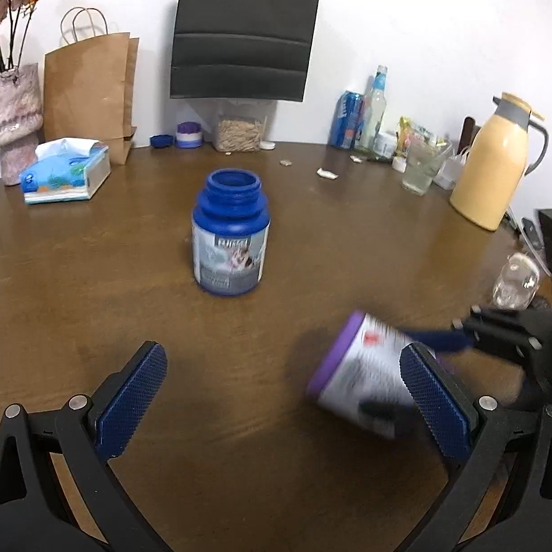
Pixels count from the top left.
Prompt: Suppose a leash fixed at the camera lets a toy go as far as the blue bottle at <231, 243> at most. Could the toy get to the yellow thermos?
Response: no

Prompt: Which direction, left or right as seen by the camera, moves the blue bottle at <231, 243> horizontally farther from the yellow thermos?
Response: left

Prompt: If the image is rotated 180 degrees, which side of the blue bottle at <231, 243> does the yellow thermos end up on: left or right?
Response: left

